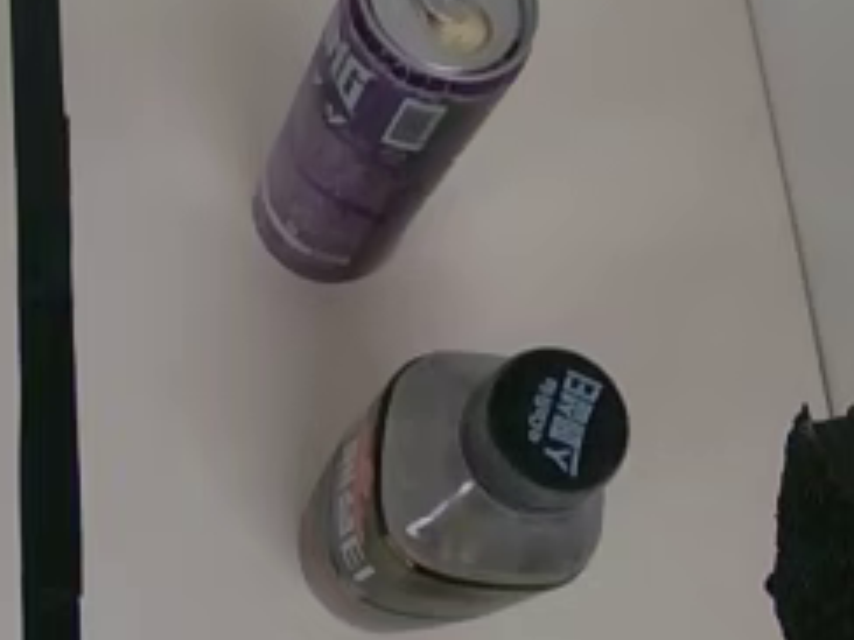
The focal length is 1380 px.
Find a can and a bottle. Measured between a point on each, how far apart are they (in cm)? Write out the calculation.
Can: pixel (432, 22), depth ≈ 39.0 cm
Bottle: pixel (456, 501), depth ≈ 36.0 cm
Offset across the image ≈ 13.3 cm
Depth offset = 39.0 - 36.0 = 3.0 cm
Straight-line distance = √(offset across the image² + depth offset²) = √(13.3² + 3.0²) = 13.6 cm
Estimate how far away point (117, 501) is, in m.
0.471
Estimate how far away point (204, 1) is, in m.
0.543
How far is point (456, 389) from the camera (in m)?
0.373
